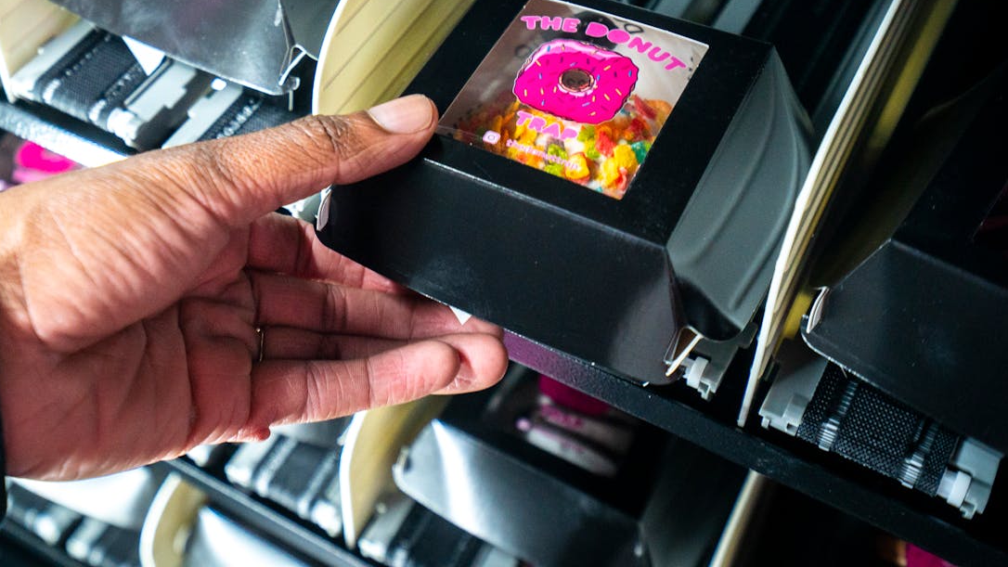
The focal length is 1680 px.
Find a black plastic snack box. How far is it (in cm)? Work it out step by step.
Pixel: (575, 228)
Edges: (322, 212), (804, 172)
Size in the image = √((804 - 322)² + (212 - 172)²) = 484 px
Actual size ≈ 14.2 cm
Depth = focal length × actual size / size in the image = 1680 × 14.2 / 484 = 49.3 cm
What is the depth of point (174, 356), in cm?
58.6
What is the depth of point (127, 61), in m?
0.627
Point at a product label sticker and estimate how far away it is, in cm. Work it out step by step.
Pixel: (574, 93)
Edges: (443, 114), (691, 74)
Size in the image = √((691 - 443)² + (114 - 74)²) = 251 px
Actual size ≈ 7.6 cm
Depth = focal length × actual size / size in the image = 1680 × 7.6 / 251 = 50.9 cm
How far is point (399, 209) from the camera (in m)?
0.511
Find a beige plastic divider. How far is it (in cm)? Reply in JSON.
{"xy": [855, 143], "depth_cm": 52.1}
